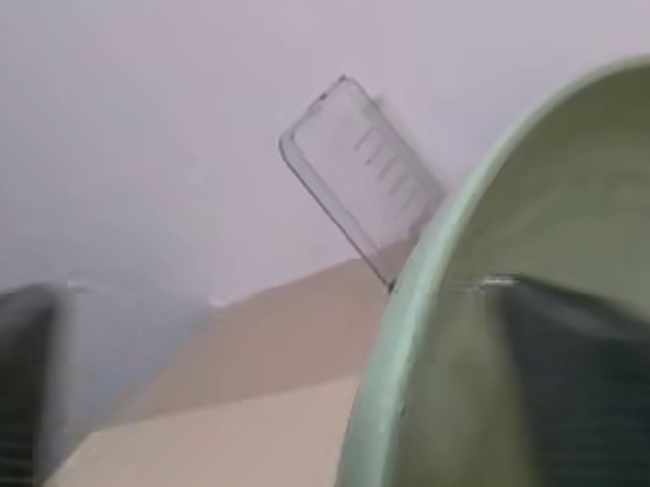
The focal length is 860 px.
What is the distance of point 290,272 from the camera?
878 millimetres

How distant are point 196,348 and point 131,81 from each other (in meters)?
0.292

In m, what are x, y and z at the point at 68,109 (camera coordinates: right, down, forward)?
(-0.270, -0.142, 0.880)

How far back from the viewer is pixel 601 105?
154 millimetres

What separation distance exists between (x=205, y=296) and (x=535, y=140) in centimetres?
83.4

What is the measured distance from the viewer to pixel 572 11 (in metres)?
0.620

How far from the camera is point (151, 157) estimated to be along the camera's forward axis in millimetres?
865

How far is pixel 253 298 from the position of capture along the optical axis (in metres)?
0.924

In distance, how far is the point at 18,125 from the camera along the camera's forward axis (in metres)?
0.931

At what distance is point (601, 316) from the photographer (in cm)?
9.1

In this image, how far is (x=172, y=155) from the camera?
0.853 m

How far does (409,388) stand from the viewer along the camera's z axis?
0.094m

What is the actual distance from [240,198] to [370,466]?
768 millimetres

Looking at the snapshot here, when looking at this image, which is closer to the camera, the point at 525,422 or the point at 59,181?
the point at 525,422

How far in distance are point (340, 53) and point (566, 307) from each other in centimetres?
64.5

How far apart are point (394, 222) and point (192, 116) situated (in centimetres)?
23.6

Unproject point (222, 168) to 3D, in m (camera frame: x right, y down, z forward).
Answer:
(-0.100, -0.073, 0.835)

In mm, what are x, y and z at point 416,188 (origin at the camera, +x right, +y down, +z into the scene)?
(74, -45, 723)

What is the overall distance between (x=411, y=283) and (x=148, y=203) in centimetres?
83.1

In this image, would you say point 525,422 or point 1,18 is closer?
point 525,422
